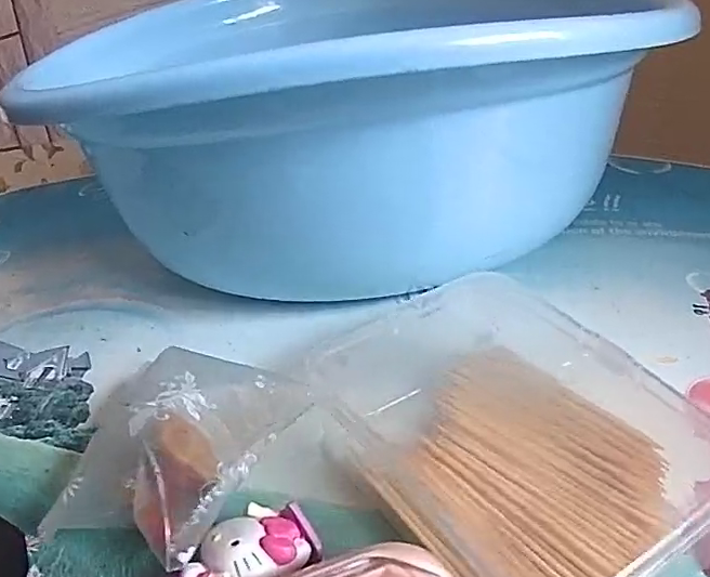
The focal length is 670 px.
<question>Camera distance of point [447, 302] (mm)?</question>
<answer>217 mm</answer>
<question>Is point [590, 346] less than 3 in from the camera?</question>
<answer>no</answer>
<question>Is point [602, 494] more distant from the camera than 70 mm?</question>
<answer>yes</answer>
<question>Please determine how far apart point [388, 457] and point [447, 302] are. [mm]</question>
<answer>72 mm</answer>
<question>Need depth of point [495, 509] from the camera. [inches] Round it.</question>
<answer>5 in</answer>
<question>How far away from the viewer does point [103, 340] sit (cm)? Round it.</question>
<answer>23 cm</answer>
